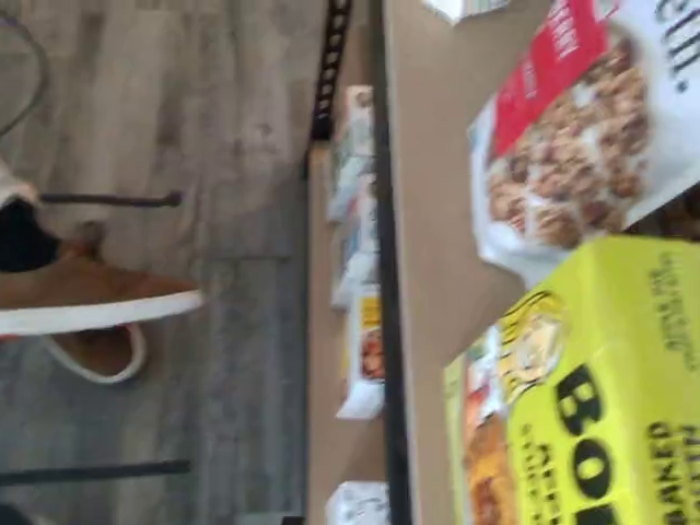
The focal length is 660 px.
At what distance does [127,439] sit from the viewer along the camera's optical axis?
1.001 m

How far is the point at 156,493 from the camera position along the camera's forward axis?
974 mm

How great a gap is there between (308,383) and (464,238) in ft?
2.185

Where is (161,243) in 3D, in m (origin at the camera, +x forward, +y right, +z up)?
(1.151, -0.345, 0.054)

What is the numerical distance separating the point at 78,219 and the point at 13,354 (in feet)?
0.839

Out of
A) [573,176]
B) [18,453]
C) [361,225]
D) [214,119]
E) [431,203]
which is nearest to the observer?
[573,176]

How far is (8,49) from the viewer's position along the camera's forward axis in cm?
129.1

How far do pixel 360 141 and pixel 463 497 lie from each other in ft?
2.250

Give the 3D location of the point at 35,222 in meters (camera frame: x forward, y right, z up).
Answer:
(0.958, -0.467, 0.075)

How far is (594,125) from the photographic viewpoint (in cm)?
30.0

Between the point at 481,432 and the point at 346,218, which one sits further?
the point at 346,218

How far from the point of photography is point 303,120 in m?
1.317

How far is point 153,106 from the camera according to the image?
4.195 ft

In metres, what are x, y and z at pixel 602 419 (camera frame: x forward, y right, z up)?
(0.205, 0.075, -0.045)

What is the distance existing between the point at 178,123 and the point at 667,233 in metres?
1.067

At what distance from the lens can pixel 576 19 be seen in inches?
12.56

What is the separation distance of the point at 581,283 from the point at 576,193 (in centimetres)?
10.5

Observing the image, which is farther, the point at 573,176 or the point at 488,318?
the point at 488,318

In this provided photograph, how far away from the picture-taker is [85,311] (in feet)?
3.053

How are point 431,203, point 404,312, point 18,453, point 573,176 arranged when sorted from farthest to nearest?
1. point 18,453
2. point 431,203
3. point 404,312
4. point 573,176

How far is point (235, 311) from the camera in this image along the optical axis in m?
1.116

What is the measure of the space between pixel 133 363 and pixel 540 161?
0.831 metres

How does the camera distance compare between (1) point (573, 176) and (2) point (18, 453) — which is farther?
(2) point (18, 453)
